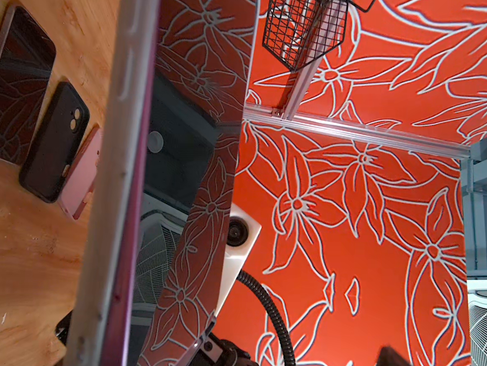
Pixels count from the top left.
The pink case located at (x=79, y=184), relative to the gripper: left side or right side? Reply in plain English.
Left, judging by the image.
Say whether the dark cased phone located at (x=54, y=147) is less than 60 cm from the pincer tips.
yep
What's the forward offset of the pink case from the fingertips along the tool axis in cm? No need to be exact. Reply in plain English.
That'd be 37 cm.
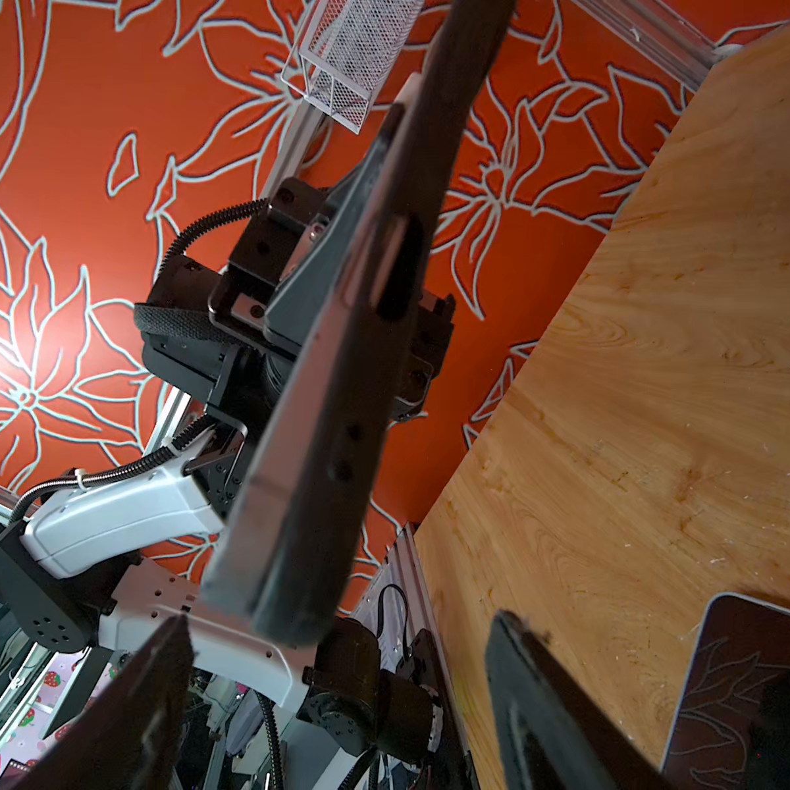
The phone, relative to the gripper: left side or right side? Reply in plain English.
Right, judging by the image.
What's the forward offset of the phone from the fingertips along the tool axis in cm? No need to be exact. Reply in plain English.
That'd be 6 cm.
